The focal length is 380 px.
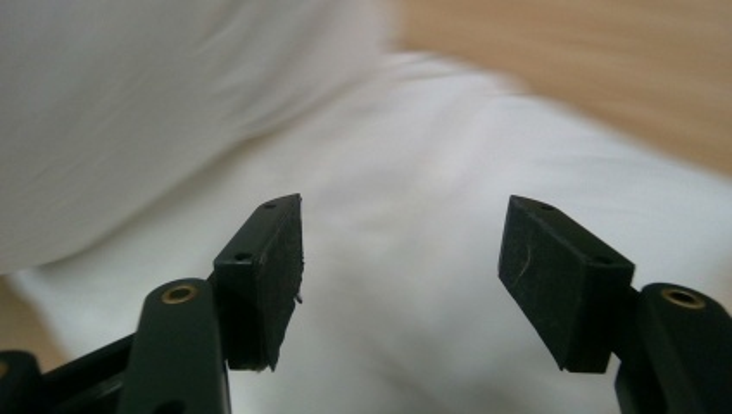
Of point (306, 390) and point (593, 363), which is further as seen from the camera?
point (306, 390)

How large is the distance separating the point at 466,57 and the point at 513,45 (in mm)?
39

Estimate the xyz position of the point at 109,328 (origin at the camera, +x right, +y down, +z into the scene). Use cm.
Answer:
(-12.5, 6.0, 18.2)

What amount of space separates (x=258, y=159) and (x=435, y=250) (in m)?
0.132

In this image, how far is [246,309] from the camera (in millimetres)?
70

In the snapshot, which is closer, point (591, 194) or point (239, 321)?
point (239, 321)

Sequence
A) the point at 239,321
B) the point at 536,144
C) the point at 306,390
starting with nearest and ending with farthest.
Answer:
the point at 239,321
the point at 306,390
the point at 536,144

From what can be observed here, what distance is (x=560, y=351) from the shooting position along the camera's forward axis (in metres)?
0.075

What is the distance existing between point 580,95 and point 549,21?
0.106 m

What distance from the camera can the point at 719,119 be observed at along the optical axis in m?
0.215

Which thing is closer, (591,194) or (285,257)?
(285,257)

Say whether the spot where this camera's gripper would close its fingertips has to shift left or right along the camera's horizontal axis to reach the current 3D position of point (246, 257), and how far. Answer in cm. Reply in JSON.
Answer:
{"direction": "left", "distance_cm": 3.2}

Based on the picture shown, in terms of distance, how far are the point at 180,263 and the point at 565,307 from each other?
190mm

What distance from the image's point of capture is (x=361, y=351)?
0.157 metres

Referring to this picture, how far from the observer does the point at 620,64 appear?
261 millimetres

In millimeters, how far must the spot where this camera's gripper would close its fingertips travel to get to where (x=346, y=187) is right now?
108

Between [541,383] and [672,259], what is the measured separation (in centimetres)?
8.4

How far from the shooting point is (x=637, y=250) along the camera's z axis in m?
0.168

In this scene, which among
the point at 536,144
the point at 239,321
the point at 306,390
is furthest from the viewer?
the point at 536,144

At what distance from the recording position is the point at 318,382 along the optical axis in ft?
0.498

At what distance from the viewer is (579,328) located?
0.233 feet

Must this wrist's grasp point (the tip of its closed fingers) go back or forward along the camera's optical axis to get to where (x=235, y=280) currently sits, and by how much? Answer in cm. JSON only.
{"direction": "back", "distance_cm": 4.3}

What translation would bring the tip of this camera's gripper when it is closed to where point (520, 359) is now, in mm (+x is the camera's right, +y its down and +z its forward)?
(52, 54, 35)

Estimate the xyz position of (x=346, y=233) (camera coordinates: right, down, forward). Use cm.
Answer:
(-1.0, 1.4, 19.6)

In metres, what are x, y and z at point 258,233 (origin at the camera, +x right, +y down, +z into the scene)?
(-0.023, 0.006, 0.080)

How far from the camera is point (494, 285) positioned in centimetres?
16.8

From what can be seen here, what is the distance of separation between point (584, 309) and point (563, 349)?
0.010m
